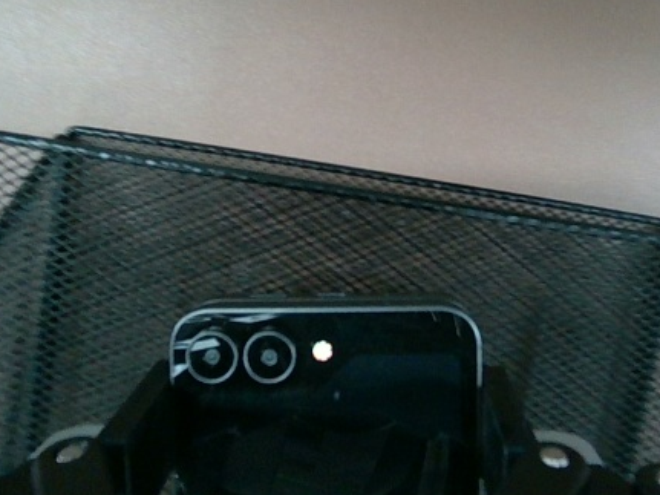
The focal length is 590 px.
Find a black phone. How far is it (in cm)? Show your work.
Position in the image: (331, 411)
Edges: (181, 418), (478, 418)
Size in the image = 478 - 181 = 297 px
Physical size ≈ 6.9 cm
Distance from the camera = focal length × physical size / size in the image = 590 × 6.9 / 297 = 13.7 cm
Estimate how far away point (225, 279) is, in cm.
22.7
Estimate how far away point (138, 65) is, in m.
0.222
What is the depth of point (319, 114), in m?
0.228
